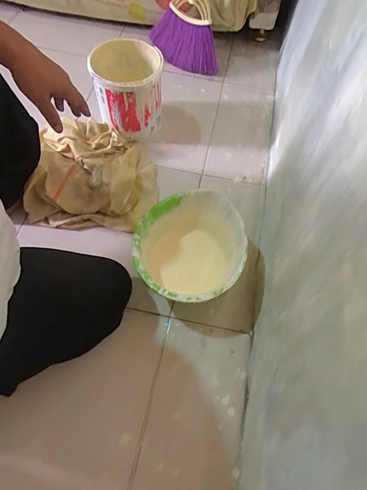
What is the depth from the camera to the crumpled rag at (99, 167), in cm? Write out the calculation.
Edge pixels: (24, 190), (158, 189)
True size parallel to the image plane ≈ 35.0 cm
Size in pixels = √((158 - 24)² + (190 - 189)²) = 134 px
Focal length ≈ 300 px
Depth = focal length × true size / size in pixels = 300 × 35.0 / 134 = 78.4 cm
